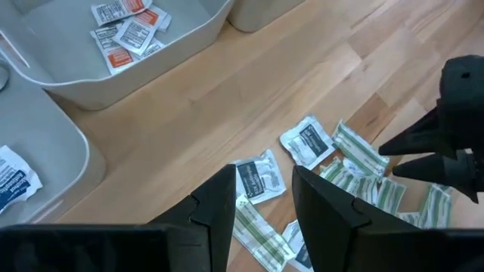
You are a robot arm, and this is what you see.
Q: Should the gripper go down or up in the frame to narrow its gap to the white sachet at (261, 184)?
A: down
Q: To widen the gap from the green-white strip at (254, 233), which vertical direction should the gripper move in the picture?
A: up
